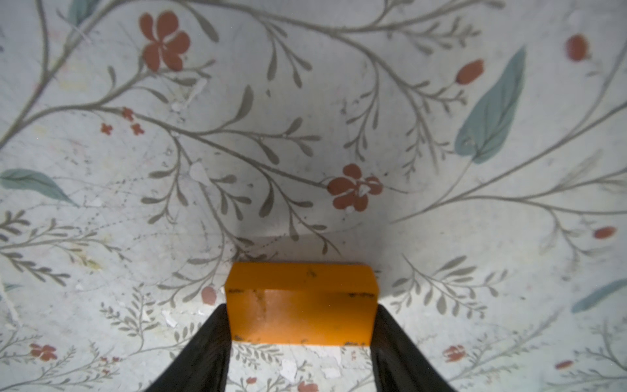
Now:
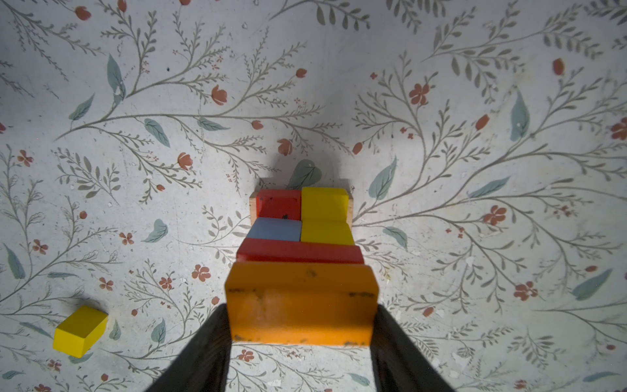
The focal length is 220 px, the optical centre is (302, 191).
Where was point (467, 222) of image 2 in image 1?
[123, 91]
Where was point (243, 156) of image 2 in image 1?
out of view
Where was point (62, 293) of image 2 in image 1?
out of view
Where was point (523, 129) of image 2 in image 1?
out of view
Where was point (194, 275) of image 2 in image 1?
out of view
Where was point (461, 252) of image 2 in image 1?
[168, 163]
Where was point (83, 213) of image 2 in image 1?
out of view
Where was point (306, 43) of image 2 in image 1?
out of view
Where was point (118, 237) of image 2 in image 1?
out of view
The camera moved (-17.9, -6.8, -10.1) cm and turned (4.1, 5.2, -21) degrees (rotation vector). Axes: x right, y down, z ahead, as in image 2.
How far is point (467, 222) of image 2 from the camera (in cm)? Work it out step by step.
Match in image 1: (123, 91)
Lens distortion: small
Corrected for the turn = (123, 91) rotated by (-4.1, -5.2, 21) degrees = (144, 41)
Shift in x = 144 - 467 = -323 px
Pixels from centre = 144 - 302 = -158 px
Depth = (focal length * move right - pixels from centre * move ahead) / shift = (220 * (-17.9) - (-158) * (-10.1)) / (-323) = (-3938 - 1595.8) / (-323) = -5533.8 / (-323) = 17.1 cm
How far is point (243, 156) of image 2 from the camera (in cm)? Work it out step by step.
Match in image 1: out of view, so can't triangulate
Depth ~ 16.4 cm
